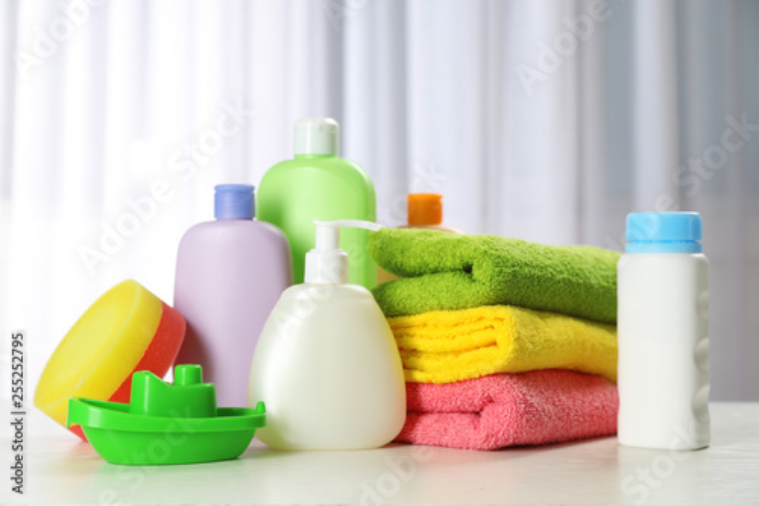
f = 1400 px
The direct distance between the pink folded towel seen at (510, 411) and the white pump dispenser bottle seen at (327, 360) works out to 0.130 m.
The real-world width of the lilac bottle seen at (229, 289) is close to 0.075 m.
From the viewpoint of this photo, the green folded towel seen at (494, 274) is 0.962 m away.
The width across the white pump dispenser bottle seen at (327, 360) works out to 0.098 m.
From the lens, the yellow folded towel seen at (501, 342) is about 0.951 m away.
